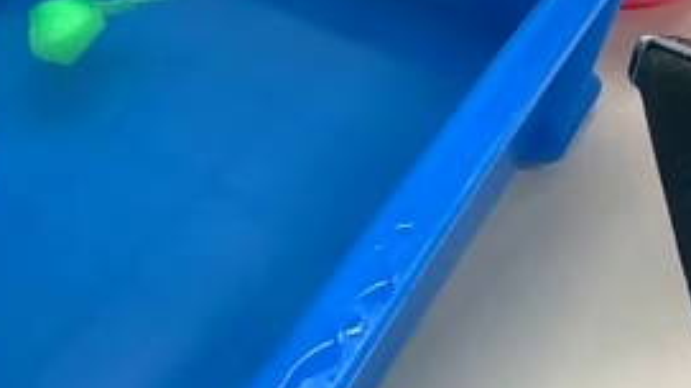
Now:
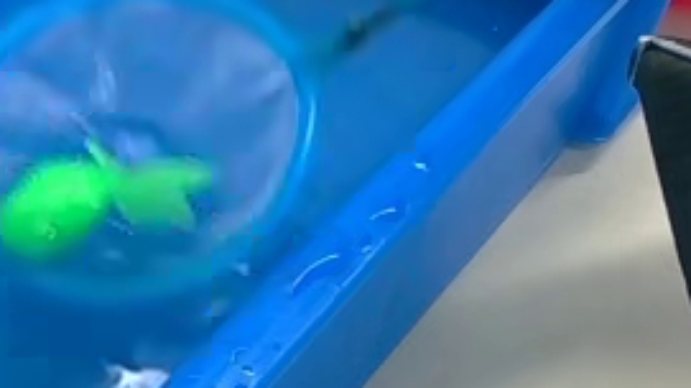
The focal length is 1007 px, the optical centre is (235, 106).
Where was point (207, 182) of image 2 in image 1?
moved
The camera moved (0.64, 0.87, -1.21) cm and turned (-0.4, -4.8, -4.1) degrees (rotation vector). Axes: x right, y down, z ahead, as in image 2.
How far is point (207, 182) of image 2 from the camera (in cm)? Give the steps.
Match in image 1: it moved, so can't triangulate
Estimated depth ≈ 21.6 cm
